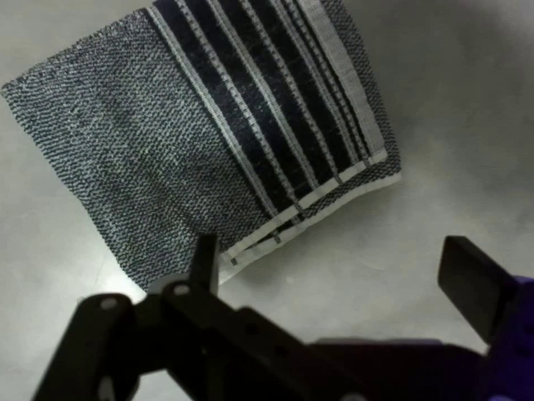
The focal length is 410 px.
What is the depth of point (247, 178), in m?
0.304
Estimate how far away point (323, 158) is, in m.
0.311
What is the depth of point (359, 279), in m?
0.364
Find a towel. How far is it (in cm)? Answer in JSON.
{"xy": [149, 140], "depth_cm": 29.4}
